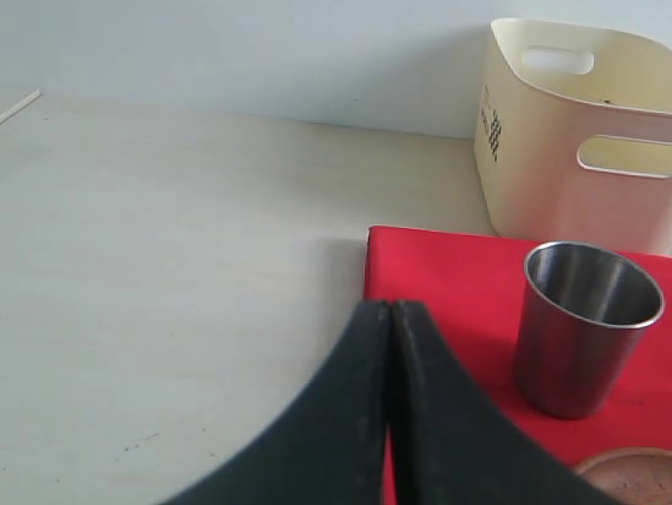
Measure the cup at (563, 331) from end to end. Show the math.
Actual span ≈ 9.8 cm
Edges: (523, 394), (615, 252)
Span in the image = √((615 - 523)² + (394 - 252)²) = 169 px
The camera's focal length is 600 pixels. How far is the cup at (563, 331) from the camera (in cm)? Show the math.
Distance = focal length · actual span / span in the image = 600 · 9.8 / 169 = 34.8 cm
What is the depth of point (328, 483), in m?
0.06
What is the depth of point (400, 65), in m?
0.65
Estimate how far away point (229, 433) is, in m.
0.33
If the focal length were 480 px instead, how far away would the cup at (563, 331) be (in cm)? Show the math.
Distance = focal length · actual span / span in the image = 480 · 9.8 / 169 = 27.8 cm
